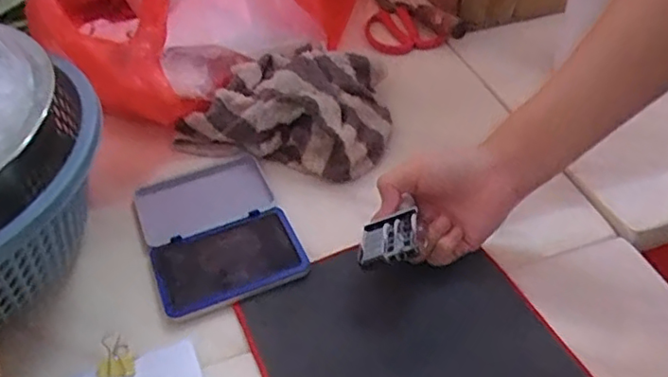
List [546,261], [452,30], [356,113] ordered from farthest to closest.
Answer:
[452,30] > [356,113] > [546,261]

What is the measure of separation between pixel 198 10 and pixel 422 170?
373 millimetres

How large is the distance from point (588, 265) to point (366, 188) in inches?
8.45

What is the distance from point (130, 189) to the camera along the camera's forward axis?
2.011ft

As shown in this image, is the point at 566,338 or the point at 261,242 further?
the point at 261,242

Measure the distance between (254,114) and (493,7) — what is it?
34.6cm

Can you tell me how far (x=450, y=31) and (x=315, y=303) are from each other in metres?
0.401

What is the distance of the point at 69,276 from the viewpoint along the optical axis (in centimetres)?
53.7

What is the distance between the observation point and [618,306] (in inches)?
19.26

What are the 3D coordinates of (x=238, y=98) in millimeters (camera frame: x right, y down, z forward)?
(-99, -94, 647)

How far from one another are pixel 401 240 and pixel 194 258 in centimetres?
18.2

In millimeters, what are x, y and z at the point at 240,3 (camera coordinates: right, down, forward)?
(-115, -227, 763)

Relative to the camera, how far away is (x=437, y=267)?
1.664 ft

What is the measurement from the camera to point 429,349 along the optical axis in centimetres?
46.2

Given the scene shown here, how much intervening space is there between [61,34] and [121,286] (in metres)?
0.244

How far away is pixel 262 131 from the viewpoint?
612mm

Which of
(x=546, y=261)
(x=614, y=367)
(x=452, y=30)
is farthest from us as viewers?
(x=452, y=30)

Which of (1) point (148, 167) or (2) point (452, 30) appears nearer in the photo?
(1) point (148, 167)

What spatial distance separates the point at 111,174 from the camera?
0.577 m

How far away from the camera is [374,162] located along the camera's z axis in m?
0.613

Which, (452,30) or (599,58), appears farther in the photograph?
(452,30)

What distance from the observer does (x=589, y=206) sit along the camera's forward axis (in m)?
0.555

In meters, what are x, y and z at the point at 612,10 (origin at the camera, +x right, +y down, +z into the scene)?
(0.204, -0.130, 0.455)
